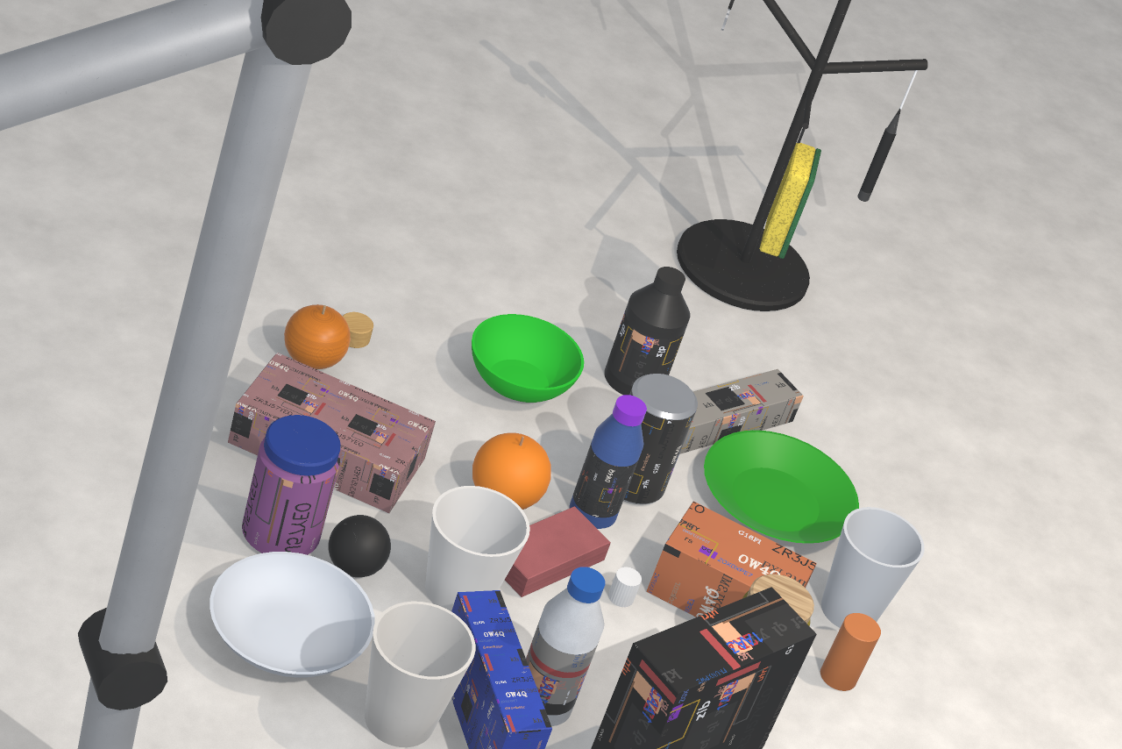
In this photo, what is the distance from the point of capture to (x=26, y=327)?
218.0 cm

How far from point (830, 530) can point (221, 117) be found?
850 mm

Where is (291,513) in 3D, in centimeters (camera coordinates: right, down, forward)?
(-24.0, 12.4, 198.4)

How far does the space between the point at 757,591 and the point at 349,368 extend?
1.734 ft

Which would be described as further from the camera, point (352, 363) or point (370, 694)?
point (352, 363)

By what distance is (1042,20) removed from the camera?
10.666 feet

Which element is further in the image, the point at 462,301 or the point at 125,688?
the point at 462,301

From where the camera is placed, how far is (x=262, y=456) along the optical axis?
1.973 m

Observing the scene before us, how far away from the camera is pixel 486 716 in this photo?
1.872 meters

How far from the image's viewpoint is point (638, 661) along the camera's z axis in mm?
1785

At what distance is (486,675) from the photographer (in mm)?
1871

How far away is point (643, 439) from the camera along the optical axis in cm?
215.4

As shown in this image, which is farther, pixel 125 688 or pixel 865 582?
pixel 865 582

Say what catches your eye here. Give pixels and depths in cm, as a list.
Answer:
- bottle [610,463]: 211.5 cm

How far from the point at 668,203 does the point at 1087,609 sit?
0.706 metres

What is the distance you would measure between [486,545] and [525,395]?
23.5 cm

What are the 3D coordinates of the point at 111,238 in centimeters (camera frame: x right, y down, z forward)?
(-46.7, -14.2, 232.0)

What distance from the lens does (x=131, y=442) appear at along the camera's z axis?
6.872 feet
